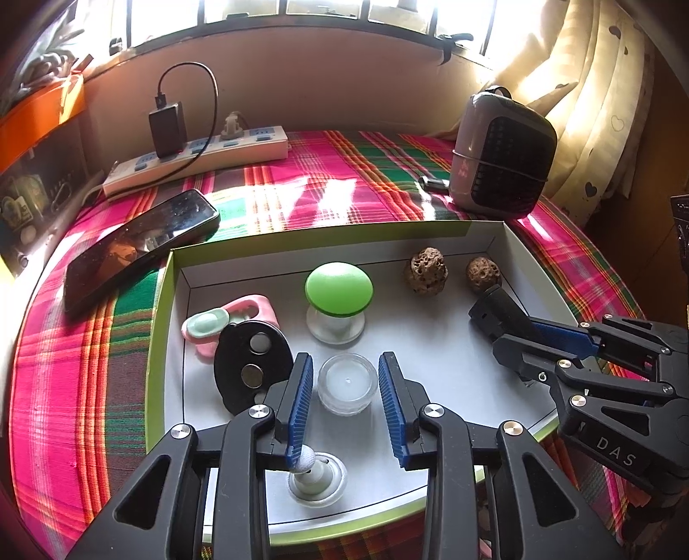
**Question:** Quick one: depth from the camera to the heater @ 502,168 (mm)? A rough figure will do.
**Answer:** 204mm

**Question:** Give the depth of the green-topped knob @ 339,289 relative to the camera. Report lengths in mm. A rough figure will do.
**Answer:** 128mm

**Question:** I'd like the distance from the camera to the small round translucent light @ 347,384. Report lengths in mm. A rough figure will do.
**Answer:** 111mm

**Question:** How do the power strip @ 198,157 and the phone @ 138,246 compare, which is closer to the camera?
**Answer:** The phone

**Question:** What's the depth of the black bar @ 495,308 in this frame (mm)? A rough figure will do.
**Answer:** 138mm

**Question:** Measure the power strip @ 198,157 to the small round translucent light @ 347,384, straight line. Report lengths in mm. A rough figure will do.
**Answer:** 297mm

